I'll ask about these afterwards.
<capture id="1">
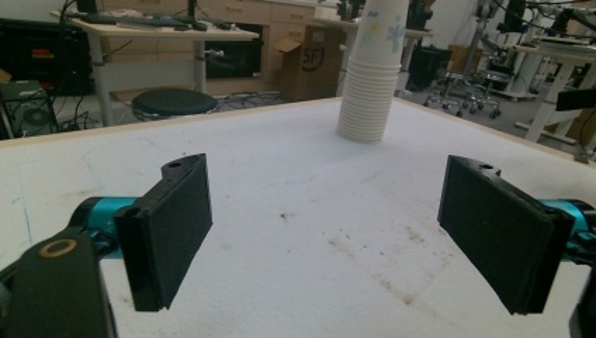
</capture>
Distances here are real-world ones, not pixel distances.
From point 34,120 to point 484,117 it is 365 centimeters.
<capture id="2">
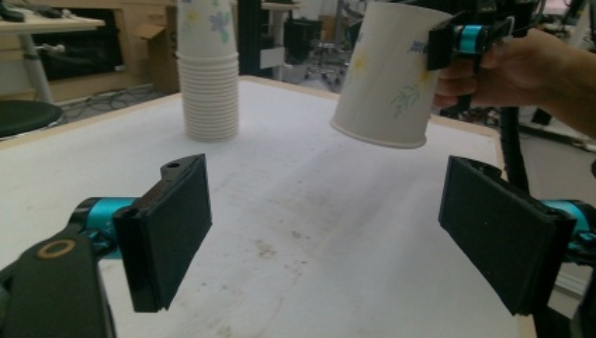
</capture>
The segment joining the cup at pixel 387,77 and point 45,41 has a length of 272 centimeters.
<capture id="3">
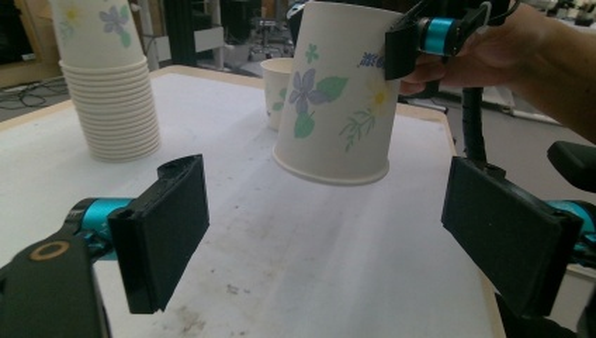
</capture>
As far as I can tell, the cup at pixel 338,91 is 14 centimeters from the camera.
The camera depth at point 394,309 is 20 centimeters.
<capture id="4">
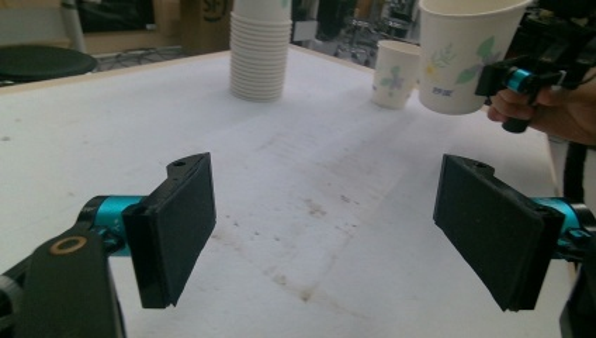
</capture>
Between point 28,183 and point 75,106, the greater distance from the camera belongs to point 75,106.
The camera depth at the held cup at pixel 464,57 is 22 centimeters.
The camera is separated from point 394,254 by 21 centimeters.
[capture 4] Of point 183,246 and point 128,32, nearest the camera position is point 183,246.
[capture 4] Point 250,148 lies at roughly 29 centimeters from the camera.
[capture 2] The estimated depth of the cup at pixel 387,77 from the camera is 19 centimeters.
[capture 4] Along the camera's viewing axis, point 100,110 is 31 centimeters out.
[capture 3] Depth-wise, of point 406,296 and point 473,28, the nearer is point 473,28.
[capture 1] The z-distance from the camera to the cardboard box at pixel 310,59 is 269 centimeters.
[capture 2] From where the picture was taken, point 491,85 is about 27 centimeters away.
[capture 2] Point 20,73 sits 158 centimeters from the camera.
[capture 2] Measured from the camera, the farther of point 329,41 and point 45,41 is point 329,41.
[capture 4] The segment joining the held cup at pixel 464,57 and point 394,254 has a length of 15 centimeters.
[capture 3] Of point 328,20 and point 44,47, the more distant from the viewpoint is point 44,47.
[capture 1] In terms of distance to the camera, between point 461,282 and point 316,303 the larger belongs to point 461,282.
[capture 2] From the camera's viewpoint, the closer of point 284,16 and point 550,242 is point 550,242.
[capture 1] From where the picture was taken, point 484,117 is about 320 centimeters away.
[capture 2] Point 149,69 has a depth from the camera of 278 centimeters.
